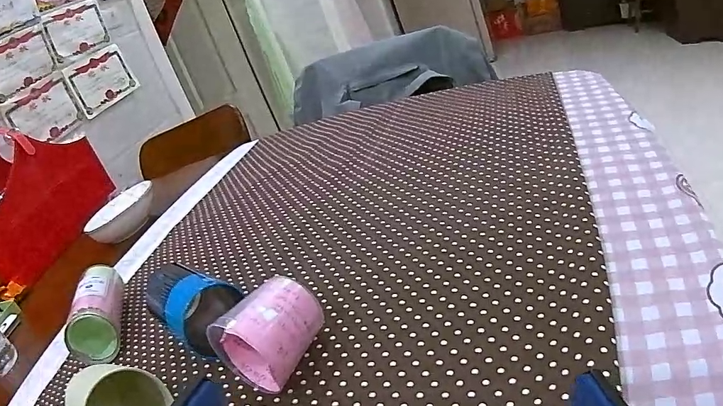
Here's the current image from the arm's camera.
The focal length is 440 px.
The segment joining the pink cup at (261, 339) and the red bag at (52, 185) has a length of 0.993m.
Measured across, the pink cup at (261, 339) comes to 0.058m.
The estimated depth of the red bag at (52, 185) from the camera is 0.845m.
